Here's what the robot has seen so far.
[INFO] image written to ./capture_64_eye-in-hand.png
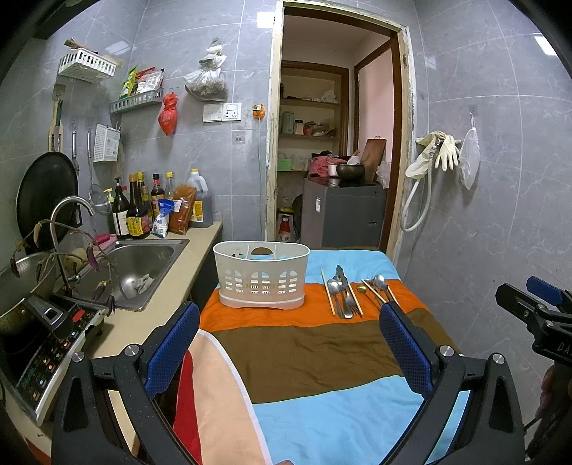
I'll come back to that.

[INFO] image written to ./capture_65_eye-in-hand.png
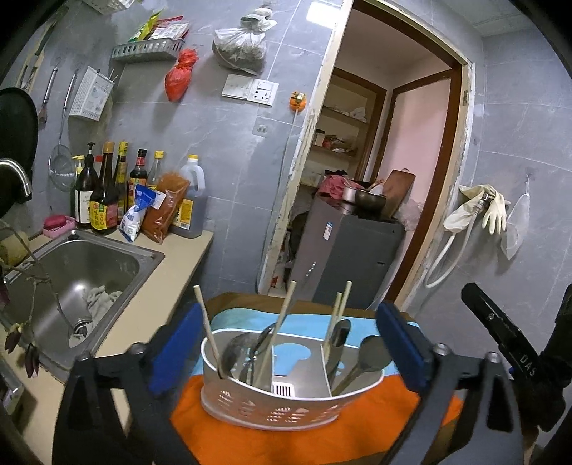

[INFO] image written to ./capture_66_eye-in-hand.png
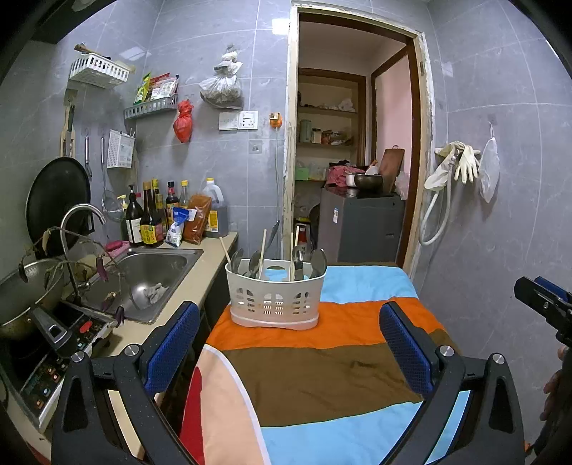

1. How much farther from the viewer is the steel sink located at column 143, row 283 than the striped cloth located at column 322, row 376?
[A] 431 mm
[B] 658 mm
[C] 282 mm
[A]
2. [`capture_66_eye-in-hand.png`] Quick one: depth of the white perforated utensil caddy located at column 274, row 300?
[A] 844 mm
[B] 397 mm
[B]
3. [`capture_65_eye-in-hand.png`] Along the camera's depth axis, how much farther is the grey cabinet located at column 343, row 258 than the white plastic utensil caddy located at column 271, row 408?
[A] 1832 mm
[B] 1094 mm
[B]
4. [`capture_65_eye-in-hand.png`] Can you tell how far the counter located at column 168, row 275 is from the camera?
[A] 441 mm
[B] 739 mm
[A]
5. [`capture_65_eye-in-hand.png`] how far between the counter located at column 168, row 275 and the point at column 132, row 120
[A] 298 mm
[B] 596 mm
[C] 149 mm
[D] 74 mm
[B]
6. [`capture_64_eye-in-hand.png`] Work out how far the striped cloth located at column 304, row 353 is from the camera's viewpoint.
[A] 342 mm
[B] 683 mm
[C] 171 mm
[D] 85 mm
[A]
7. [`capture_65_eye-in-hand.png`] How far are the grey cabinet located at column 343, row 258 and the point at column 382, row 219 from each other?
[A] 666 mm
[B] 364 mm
[B]
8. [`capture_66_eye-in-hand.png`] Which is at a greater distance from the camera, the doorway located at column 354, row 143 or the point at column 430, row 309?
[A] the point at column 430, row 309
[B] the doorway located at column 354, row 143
[B]
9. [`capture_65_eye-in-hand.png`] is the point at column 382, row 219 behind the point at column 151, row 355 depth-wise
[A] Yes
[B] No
[A]
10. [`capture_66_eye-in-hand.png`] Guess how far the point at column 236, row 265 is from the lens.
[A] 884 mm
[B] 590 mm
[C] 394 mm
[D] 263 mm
[C]
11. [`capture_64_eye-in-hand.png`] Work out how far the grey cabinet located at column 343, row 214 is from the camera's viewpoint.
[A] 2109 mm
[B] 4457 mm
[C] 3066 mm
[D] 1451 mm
[D]
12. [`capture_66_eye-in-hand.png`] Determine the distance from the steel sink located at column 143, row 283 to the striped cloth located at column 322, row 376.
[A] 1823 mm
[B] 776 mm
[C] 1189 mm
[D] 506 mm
[B]
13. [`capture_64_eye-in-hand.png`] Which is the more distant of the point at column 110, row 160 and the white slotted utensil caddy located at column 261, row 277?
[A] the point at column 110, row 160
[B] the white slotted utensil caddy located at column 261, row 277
[A]
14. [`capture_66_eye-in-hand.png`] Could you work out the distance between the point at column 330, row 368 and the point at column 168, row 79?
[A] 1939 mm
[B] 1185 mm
[B]
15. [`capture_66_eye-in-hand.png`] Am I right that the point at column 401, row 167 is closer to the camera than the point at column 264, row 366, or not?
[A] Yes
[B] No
[B]
